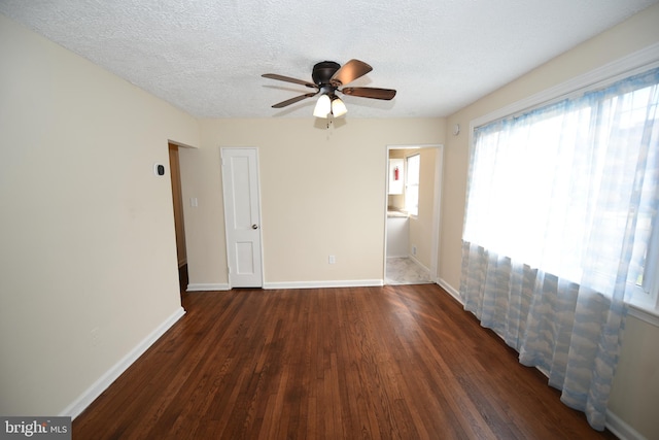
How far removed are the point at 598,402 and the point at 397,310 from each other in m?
1.75

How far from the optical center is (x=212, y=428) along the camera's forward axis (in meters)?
1.57

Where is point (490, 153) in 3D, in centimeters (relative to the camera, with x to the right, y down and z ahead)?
(175, -73, 260)

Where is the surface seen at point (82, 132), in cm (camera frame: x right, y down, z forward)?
(-183, -65, 178)

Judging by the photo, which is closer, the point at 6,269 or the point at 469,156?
the point at 6,269

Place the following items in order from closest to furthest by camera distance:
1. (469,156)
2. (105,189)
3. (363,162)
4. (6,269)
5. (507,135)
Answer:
(6,269) < (105,189) < (507,135) < (469,156) < (363,162)

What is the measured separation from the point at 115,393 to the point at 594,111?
13.2 ft

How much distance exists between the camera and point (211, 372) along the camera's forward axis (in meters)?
2.06

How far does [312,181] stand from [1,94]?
2.78 m

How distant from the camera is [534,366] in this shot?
6.77 ft

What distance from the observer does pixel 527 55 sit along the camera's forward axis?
1.85 m

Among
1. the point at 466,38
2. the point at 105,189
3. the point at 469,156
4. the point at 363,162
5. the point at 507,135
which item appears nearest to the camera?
the point at 466,38

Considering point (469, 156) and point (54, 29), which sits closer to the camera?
point (54, 29)

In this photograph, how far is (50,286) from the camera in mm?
1538

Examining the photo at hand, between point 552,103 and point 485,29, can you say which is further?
point 552,103

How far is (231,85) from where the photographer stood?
2352mm

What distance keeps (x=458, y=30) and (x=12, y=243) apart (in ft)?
9.72

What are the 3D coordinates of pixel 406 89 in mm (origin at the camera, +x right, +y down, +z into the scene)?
(800, -1364, 2500)

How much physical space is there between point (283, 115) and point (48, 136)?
235 cm

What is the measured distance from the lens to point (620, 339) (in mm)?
1454

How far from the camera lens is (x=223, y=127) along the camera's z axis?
3.49 metres

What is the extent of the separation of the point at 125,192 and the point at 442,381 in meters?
3.17

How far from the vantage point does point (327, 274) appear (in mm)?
3811
